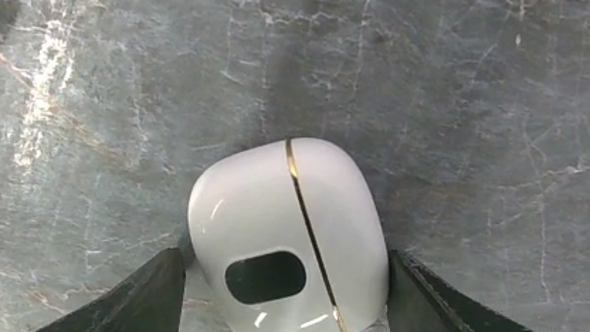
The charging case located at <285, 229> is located 0.9 inches from the end effector's fingertips.
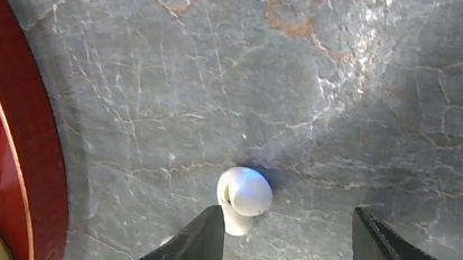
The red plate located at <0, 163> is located 7.6 inches from the end effector's fingertips.
